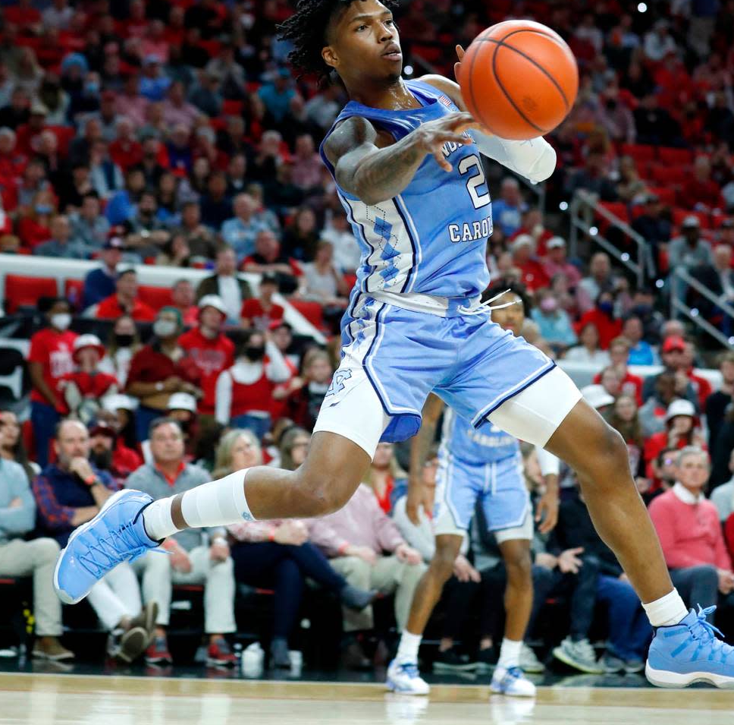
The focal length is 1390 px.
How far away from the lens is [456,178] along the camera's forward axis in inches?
167

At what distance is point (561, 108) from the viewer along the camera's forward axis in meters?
3.84

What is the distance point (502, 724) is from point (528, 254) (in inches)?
338

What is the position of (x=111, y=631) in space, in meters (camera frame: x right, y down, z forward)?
(-1.37, 1.44, 7.45)

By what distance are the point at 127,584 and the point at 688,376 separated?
226 inches

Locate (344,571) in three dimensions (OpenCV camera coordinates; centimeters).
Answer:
(-13, 123, 822)

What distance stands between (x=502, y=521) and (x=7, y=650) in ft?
9.62

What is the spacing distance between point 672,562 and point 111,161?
22.1ft

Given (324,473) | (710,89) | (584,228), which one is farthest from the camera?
(710,89)

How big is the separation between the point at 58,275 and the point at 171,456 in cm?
342

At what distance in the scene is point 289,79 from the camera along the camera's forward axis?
610 inches

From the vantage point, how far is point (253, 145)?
47.6 ft

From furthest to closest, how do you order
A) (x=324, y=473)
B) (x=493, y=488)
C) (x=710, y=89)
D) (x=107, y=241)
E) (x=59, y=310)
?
1. (x=710, y=89)
2. (x=107, y=241)
3. (x=59, y=310)
4. (x=493, y=488)
5. (x=324, y=473)

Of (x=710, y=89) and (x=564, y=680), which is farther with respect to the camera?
(x=710, y=89)

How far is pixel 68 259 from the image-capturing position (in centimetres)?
1142

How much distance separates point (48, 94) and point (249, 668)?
25.7 feet

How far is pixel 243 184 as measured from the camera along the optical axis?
13705mm

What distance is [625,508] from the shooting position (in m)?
4.18

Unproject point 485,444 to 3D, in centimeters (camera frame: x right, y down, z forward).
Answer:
(60, 42, 705)

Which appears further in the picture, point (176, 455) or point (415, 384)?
point (176, 455)

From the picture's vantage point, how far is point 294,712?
215 inches

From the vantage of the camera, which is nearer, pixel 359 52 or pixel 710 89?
pixel 359 52

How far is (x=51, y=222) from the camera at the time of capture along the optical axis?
38.0 ft
